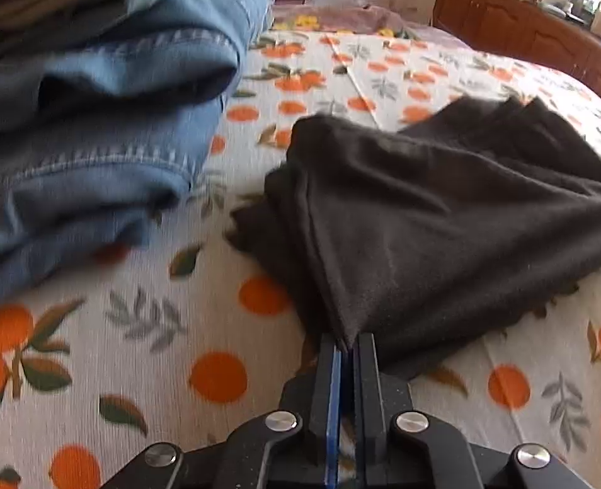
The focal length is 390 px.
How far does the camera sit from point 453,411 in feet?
0.429

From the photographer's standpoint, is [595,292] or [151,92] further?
[595,292]

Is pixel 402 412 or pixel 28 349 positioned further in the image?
pixel 28 349

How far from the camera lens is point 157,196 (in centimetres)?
15.6

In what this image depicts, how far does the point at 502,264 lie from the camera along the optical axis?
0.147m

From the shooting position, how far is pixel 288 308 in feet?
0.512

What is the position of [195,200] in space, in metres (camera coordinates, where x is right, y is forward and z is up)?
(-0.053, 0.191, 0.022)

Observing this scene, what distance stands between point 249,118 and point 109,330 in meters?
0.161

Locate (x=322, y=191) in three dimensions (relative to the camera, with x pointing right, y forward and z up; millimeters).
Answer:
(10, 170, 23)

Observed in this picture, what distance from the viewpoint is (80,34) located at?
0.401 feet

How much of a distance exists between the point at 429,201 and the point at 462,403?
87 millimetres

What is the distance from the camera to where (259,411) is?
127 mm

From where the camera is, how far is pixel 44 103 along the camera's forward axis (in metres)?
0.129

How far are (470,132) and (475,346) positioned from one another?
0.143 meters

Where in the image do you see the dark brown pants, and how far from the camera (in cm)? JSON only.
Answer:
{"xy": [420, 220], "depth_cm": 15.8}

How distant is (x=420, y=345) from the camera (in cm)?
13.5

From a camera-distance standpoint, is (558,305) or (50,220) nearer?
(50,220)

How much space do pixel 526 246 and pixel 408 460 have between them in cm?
12.3

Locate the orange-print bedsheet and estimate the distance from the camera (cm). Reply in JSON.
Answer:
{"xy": [105, 396], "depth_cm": 12.4}
